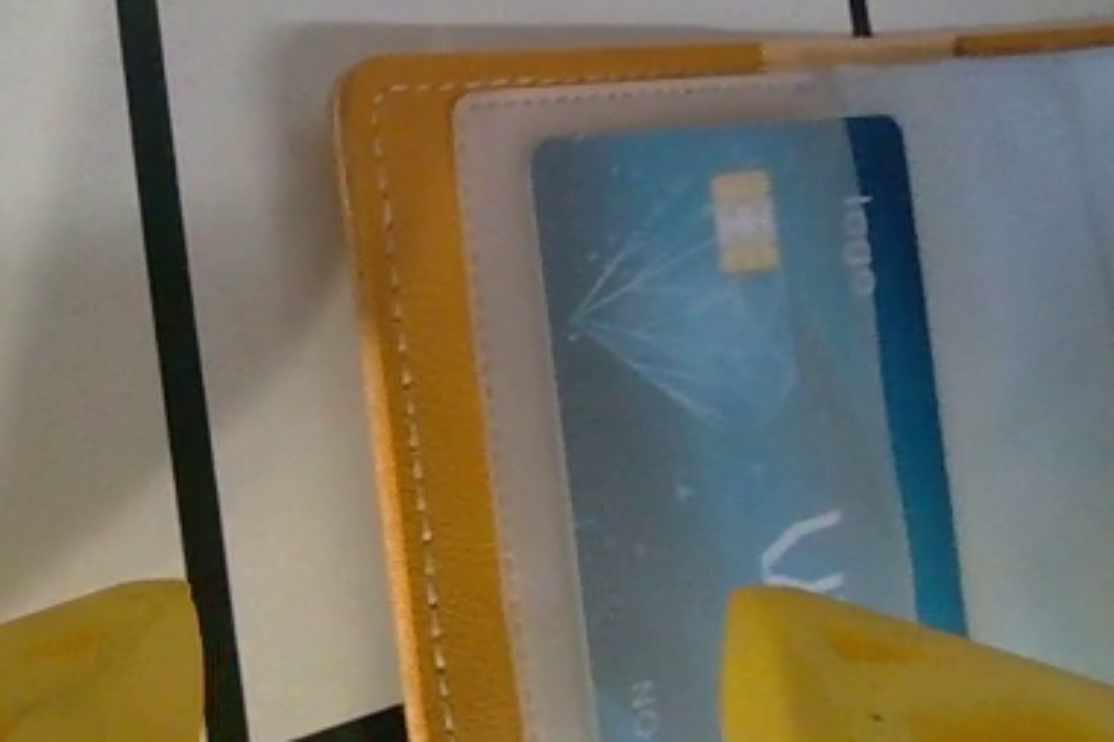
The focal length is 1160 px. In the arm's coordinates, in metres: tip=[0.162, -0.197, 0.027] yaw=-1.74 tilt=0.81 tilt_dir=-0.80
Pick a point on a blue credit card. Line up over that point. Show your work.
Blue credit card: pixel (743, 356)
Where the gripper would land: (343, 603)
Error right in the picture ~ 0.042 m
Error up in the picture ~ 0.025 m
Picture right, in the arm's axes = (cos(yaw), sin(yaw)) = (cos(-1.74), sin(-1.74)) = (-0.168, -0.986)
Picture up, in the arm's axes = (-sin(yaw), cos(yaw)) = (0.986, -0.168)
Move = error right * picture right + error up * picture up = 0.042 * (-0.168, -0.986) + 0.025 * (0.986, -0.168) = (0.018, -0.046) m
New position = tip + move = (0.162, -0.197) + (0.018, -0.046) = (0.180, -0.243) m
Distance to move = sqrt(0.018**2 + (-0.046)**2) = 0.049 m
Lined up before the move (within 0.02 m)? 0.049 >= 0.02, so no
